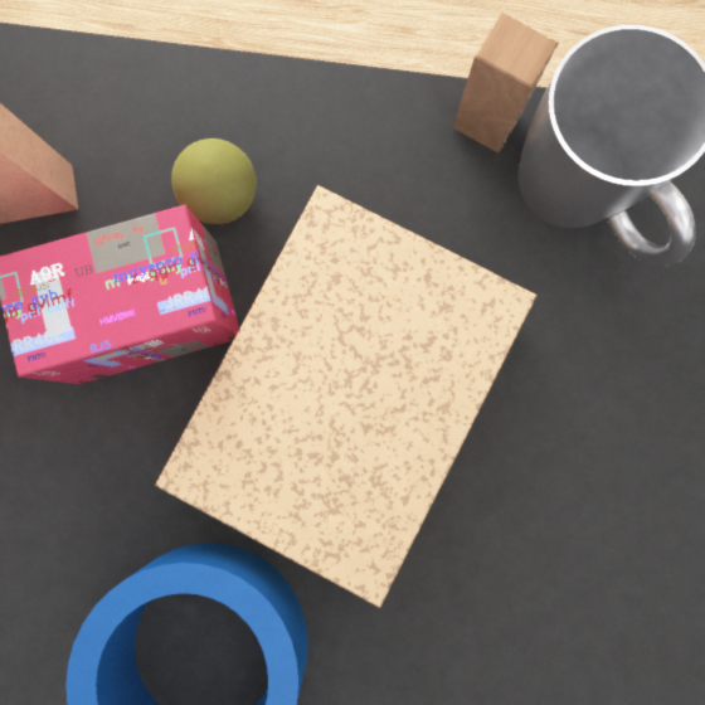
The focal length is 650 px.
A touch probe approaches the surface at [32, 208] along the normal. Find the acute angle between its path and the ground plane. approx. 0 deg
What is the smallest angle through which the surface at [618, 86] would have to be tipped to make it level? approx. 86 deg
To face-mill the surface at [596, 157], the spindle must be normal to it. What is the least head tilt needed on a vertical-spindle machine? approx. 0 deg
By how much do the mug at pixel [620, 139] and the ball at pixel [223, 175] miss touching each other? approx. 14 cm
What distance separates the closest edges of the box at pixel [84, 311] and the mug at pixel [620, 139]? approx. 16 cm
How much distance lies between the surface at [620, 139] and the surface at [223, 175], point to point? approx. 21 cm
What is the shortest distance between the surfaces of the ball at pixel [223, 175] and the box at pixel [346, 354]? approx. 3 cm
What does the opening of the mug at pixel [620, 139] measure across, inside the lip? approx. 7 cm
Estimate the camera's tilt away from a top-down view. approx. 6 deg
